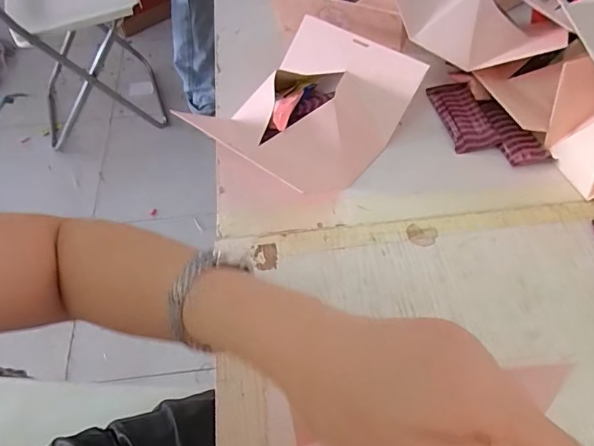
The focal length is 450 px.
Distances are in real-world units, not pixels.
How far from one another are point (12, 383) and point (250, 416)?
0.468 meters

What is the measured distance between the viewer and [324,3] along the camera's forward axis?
495mm

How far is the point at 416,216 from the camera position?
40.9cm

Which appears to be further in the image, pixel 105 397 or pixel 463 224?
pixel 105 397

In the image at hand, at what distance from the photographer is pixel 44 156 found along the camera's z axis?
1.494 meters

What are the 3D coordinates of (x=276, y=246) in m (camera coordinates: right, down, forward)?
(-0.018, 0.021, 0.398)

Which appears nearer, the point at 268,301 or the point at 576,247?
the point at 268,301

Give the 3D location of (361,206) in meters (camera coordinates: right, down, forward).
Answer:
(0.060, -0.016, 0.420)

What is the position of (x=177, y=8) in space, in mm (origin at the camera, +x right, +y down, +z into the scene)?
(-317, -566, 1185)

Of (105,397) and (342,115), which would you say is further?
(105,397)

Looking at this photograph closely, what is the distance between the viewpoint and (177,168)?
57.92 inches

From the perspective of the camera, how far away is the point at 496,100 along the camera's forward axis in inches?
19.13

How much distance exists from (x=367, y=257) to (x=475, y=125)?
0.195 metres

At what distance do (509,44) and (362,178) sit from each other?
8.49 inches

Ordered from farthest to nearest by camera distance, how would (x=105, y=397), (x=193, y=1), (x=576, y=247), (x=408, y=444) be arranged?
1. (x=193, y=1)
2. (x=105, y=397)
3. (x=576, y=247)
4. (x=408, y=444)

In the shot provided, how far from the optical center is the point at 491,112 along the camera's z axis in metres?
0.471

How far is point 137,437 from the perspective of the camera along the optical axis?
19.16 inches

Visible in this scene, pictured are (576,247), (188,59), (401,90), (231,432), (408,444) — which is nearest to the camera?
(408,444)

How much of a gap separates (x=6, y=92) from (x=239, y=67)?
137.8cm

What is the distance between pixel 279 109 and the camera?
427mm

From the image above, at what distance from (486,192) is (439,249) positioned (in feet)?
0.275

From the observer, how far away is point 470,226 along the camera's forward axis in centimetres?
40.3

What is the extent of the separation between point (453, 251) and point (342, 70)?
220 millimetres
